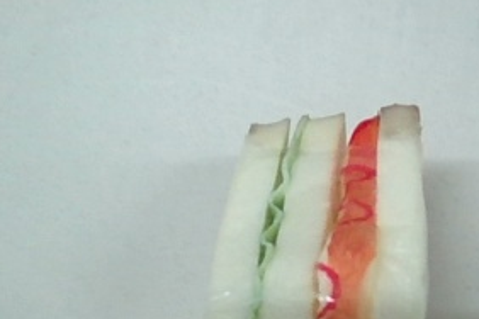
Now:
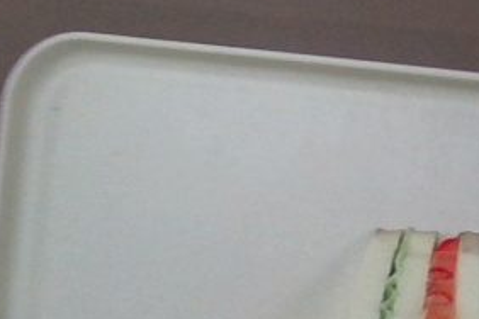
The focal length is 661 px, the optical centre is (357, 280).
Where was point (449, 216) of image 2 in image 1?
[446, 96]
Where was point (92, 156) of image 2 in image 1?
[6, 58]
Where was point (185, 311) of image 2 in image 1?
[141, 237]
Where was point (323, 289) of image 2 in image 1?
hidden
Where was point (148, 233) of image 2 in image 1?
[86, 147]
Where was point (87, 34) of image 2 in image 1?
out of view
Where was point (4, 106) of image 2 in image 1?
out of view
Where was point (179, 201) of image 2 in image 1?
[118, 104]
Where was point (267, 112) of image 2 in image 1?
out of view
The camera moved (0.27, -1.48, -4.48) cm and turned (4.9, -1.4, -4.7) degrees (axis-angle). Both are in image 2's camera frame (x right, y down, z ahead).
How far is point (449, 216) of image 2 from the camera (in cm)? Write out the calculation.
Same point in image 1: (446, 96)
Lens distortion: small
With the camera's turn undone = (446, 96) rotated by (-4.9, 1.4, 4.7) degrees = (473, 163)
Parallax in y = 163 - 216 = -53 px
Pixels from centre = 163 - 280 = -117 px
Depth = (focal length · move down - pixels from centre · move ahead) / parallax = (661 · (-1.48) - (-117) · (-4.48)) / (-53) = (-978.28 - 524.16) / (-53) = -1502.44 / (-53) = 28.3 cm
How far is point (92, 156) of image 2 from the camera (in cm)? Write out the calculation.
Same point in image 1: (6, 58)
Lens distortion: small
With the camera's turn undone = (6, 58) rotated by (-4.9, 1.4, 4.7) degrees = (51, 95)
Parallax in y = 95 - 156 = -61 px
Pixels from centre = 95 - 280 = -185 px
Depth = (focal length · move down - pixels from centre · move ahead) / parallax = (661 · (-1.48) - (-185) · (-4.48)) / (-61) = (-978.28 - 828.8) / (-61) = -1807.08 / (-61) = 29.6 cm
